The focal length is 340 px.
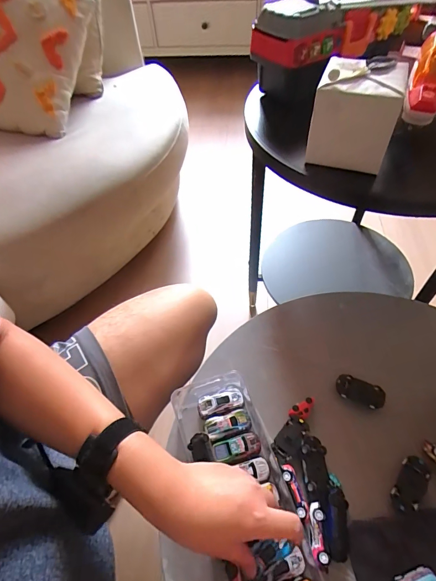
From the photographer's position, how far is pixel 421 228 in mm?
1102

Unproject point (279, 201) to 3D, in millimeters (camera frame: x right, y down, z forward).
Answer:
(169, -245, 925)

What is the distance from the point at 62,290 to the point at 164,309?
16.62 inches

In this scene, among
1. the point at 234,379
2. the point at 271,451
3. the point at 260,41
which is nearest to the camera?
the point at 271,451

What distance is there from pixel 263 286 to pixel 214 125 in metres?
1.295

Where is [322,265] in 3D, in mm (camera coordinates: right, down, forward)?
(308, -73, 994)

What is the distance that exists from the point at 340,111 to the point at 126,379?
469 millimetres

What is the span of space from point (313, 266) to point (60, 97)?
0.815m

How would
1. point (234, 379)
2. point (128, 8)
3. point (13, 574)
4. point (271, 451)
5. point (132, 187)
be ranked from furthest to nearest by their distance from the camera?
point (128, 8), point (132, 187), point (234, 379), point (271, 451), point (13, 574)

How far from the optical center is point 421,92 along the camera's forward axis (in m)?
0.447

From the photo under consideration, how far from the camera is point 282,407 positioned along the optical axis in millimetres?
491

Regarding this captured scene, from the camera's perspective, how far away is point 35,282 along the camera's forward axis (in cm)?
80.3

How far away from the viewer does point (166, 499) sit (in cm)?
31.4

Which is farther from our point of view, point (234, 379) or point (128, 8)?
point (128, 8)

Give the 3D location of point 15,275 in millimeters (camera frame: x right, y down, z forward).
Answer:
(-465, -35, 772)

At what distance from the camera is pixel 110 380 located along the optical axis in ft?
1.668

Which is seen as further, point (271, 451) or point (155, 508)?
point (271, 451)

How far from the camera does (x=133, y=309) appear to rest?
1.870 ft

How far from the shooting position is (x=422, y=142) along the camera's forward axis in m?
0.541

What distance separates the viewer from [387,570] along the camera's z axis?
0.367 metres

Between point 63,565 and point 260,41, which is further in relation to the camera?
point 260,41

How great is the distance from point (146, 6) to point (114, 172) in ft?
4.460

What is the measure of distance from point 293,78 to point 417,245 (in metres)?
0.798
